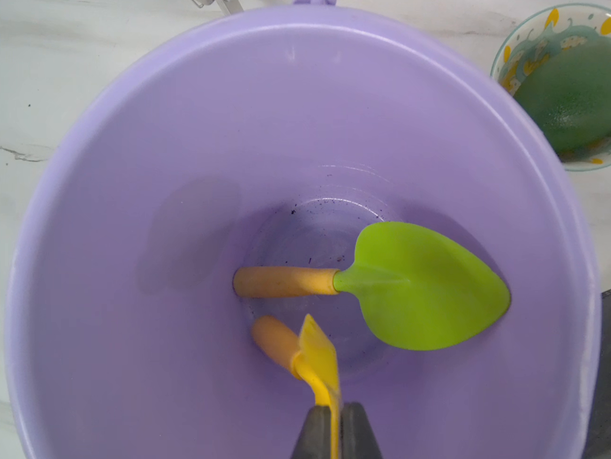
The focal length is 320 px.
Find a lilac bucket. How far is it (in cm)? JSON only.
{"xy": [302, 123], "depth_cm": 16.9}
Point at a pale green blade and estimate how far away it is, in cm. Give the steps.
Pixel: (431, 295)
Opposite edges: (355, 250), (481, 331)
Apparent span = √((481 - 355)² + (331 - 250)²) = 150 px
Physical span ≈ 8.5 cm
Distance from the camera = focal length × physical span / apparent span = 320 × 8.5 / 150 = 18.1 cm
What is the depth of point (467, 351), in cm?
16.3
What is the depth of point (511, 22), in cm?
29.5
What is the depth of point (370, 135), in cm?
17.1
